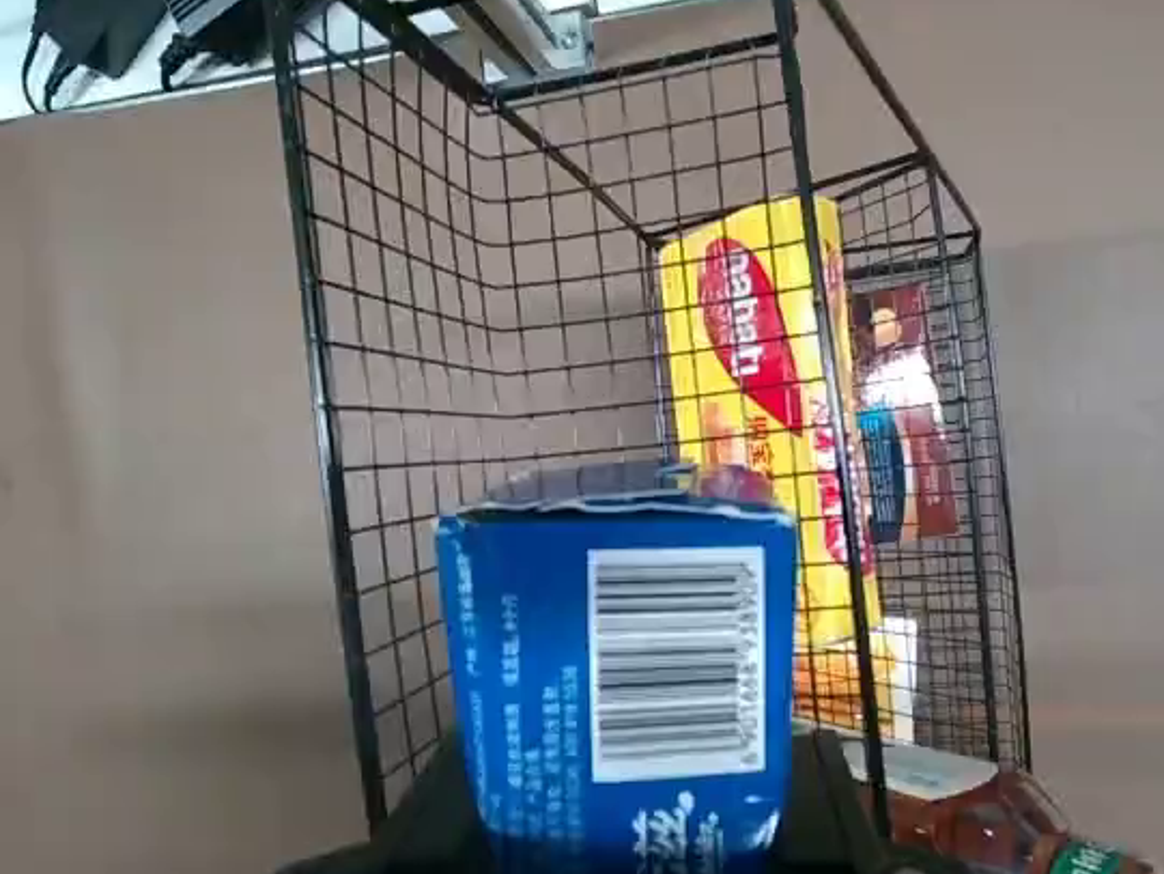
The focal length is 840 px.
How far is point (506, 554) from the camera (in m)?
0.103
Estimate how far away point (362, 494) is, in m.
0.646
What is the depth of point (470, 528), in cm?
10.2
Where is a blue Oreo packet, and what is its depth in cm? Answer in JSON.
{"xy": [618, 595], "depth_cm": 10.5}
